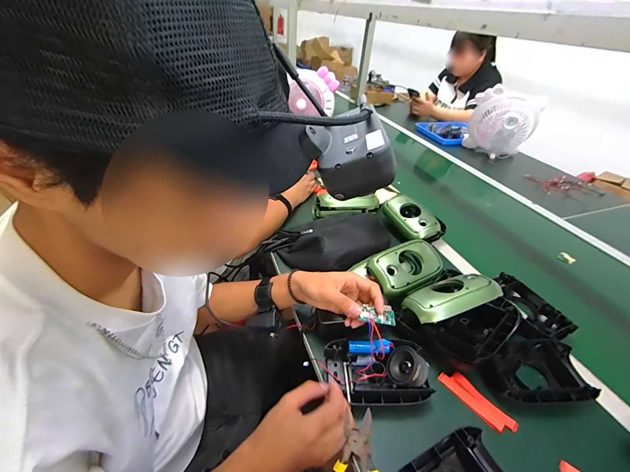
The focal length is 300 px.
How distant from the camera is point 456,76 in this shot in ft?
5.55

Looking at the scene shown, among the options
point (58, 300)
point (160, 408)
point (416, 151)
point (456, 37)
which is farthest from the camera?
point (416, 151)

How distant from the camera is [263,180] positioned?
208mm

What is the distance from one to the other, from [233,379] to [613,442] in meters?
0.62

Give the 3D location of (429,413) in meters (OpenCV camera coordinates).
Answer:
(0.169, 0.261, 0.436)

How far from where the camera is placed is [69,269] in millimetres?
255

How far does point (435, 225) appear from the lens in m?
0.72

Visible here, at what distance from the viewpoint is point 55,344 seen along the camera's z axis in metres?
0.25

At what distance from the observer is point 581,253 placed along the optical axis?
3.620ft

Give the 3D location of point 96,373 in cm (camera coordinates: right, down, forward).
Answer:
(-22.4, 14.1, 30.4)

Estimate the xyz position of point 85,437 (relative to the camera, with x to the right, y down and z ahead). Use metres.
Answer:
(-0.199, 0.175, 0.256)

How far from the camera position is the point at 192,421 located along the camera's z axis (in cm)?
51.1

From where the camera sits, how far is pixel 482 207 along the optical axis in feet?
4.71

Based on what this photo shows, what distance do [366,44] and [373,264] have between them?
4.729 ft

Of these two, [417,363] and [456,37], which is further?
[456,37]

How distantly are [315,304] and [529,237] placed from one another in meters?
1.20

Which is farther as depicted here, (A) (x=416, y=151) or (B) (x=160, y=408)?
(A) (x=416, y=151)

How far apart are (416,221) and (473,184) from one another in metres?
0.90

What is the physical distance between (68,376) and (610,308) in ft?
4.74

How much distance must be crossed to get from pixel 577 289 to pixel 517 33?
1024mm

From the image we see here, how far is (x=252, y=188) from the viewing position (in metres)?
0.21

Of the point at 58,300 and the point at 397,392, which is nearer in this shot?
the point at 58,300

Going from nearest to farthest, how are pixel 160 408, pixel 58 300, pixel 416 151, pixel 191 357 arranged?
pixel 58 300 → pixel 160 408 → pixel 191 357 → pixel 416 151
